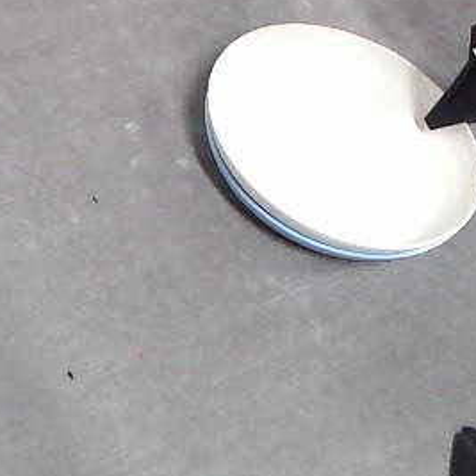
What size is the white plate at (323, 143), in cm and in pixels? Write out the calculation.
True span ≈ 19.9 cm
Edges: (211, 80), (473, 211)
Span in pixels = sqrt((473 - 211)^2 + (211 - 80)^2) = 293 px
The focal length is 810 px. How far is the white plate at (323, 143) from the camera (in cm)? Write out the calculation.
Depth = focal length * true span / span in pixels = 810 * 19.9 / 293 = 55.0 cm
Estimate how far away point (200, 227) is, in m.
0.52
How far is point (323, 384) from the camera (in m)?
0.48
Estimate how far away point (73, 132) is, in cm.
53.5
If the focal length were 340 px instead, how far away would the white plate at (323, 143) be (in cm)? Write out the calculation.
Depth = focal length * true span / span in pixels = 340 * 19.9 / 293 = 23.1 cm
